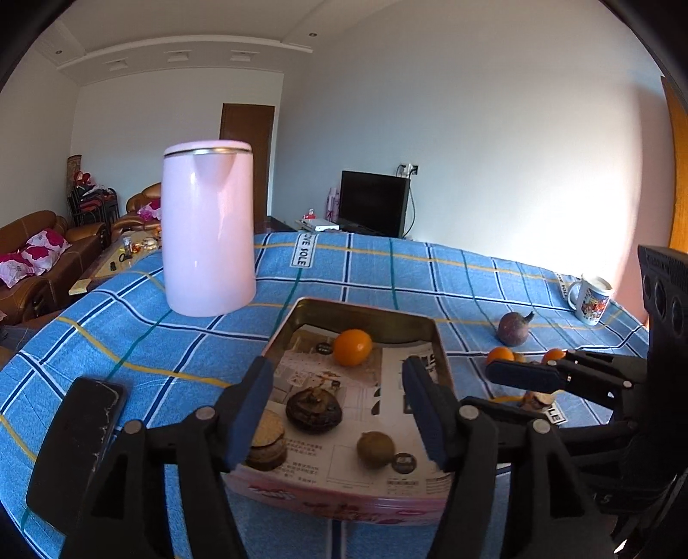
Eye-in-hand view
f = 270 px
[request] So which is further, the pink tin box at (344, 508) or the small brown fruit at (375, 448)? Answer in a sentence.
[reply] Depth comparison of the pink tin box at (344, 508) and the small brown fruit at (375, 448): the farther is the small brown fruit.
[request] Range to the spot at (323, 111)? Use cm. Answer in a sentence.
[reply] The z-distance from the camera to the spot at (323, 111) is 250.6 cm.
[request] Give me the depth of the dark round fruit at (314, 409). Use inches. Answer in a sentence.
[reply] Relative to the camera, the dark round fruit at (314, 409) sits at a depth of 7.0 in.
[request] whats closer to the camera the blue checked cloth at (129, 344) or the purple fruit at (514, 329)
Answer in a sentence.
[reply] Between the blue checked cloth at (129, 344) and the purple fruit at (514, 329), the one closer to the camera is the blue checked cloth.
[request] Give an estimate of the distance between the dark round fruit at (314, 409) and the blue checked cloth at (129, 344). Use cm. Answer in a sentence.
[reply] The distance of the dark round fruit at (314, 409) from the blue checked cloth at (129, 344) is about 22.5 cm.
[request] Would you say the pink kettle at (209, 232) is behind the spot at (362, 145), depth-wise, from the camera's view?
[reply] No.
